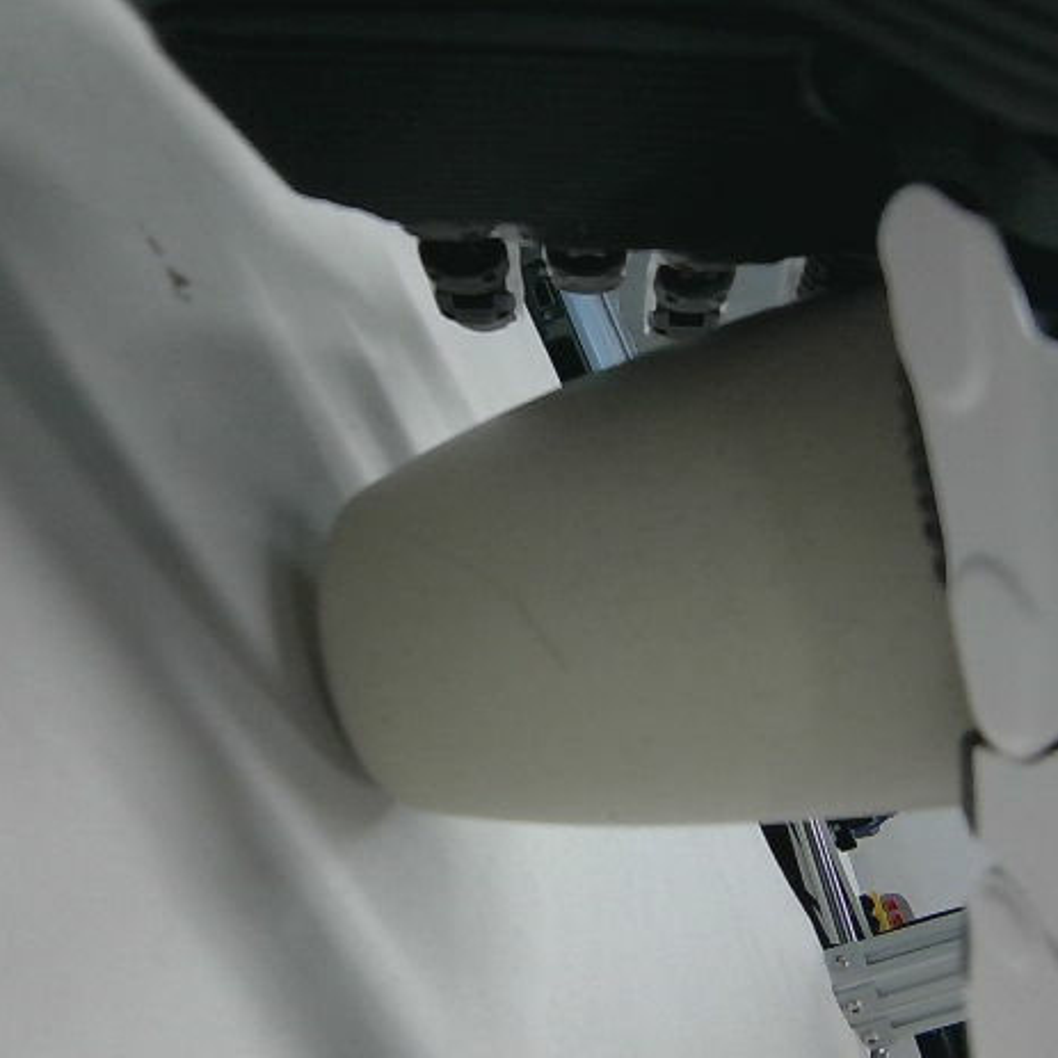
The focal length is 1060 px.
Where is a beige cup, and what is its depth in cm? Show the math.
Location: (631, 624)
Edges: (584, 380), (673, 824)
Span in the image = √((673 − 584)² + (824 − 380)²) = 453 px
True span ≈ 5.3 cm
Depth = focal length × true span ÷ span in the image = 1060 × 5.3 ÷ 453 = 12.4 cm
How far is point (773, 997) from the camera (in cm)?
44.9
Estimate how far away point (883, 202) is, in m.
0.086
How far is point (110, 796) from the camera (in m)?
0.108
